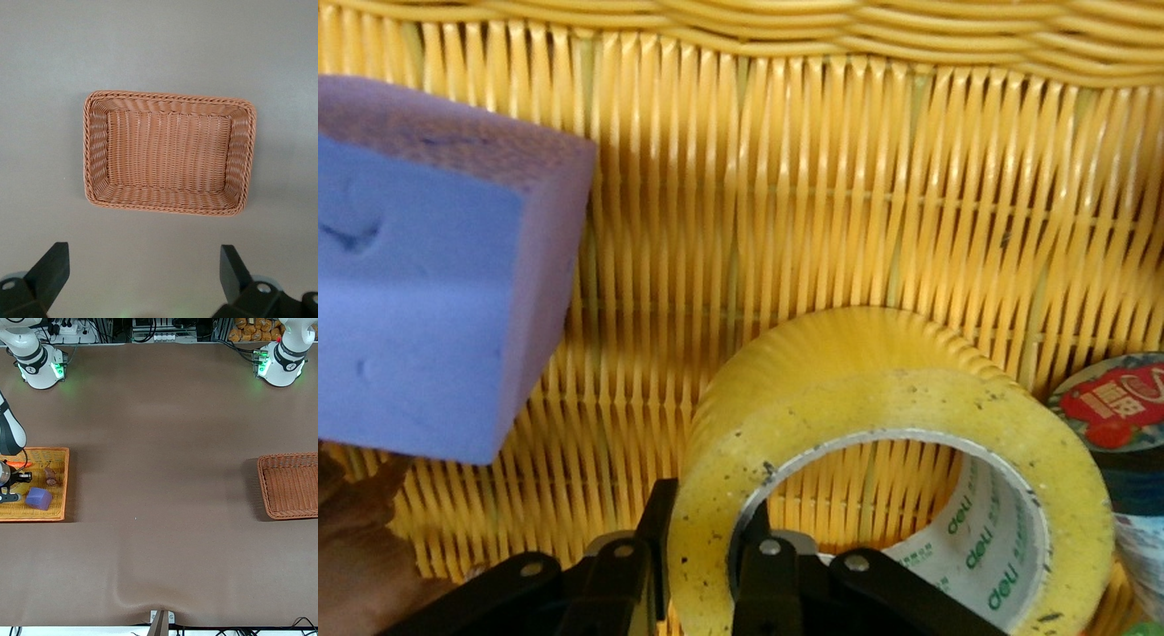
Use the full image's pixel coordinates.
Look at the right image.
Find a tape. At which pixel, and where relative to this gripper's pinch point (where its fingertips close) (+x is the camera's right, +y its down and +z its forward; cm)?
[1079, 530], offset (8.7, -1.2, -4.9)

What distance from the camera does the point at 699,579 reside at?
0.12 meters

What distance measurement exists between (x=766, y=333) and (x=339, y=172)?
0.10 meters

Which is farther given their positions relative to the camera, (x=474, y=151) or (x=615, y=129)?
(x=615, y=129)

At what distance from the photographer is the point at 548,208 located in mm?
102

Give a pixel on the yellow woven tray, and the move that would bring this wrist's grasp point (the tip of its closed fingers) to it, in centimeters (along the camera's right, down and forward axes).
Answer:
[847,159], offset (3.9, -10.4, -2.3)

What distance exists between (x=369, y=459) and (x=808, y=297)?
156 millimetres

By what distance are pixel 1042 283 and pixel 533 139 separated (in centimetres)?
14.6

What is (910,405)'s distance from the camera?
0.11 m

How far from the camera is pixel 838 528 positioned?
0.18 metres

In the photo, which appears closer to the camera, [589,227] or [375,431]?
[375,431]

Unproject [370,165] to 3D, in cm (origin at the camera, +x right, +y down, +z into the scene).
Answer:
(-6.0, -2.5, 8.2)

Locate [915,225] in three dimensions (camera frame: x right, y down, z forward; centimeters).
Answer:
(5.0, -2.7, 14.8)

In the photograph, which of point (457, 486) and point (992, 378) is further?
point (457, 486)

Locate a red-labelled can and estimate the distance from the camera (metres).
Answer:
(1118, 412), 0.141 metres

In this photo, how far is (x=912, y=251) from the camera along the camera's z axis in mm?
151

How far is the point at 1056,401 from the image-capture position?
6.14 inches

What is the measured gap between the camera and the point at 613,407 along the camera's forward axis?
0.553 ft

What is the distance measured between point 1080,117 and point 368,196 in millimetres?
165

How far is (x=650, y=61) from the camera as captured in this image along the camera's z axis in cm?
13.1
